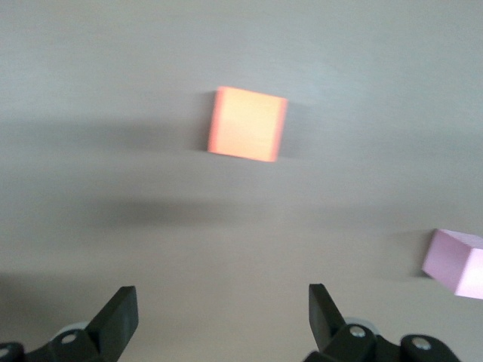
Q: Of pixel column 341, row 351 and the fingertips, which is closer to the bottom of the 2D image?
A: pixel column 341, row 351
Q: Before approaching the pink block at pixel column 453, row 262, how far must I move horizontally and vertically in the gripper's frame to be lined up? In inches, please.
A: right by 10, down by 2
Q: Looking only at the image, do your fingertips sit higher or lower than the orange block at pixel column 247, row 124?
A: lower
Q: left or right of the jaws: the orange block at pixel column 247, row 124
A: right
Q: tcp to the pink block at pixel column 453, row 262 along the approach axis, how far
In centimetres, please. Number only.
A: 18
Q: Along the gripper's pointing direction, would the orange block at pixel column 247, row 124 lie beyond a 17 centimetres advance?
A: no
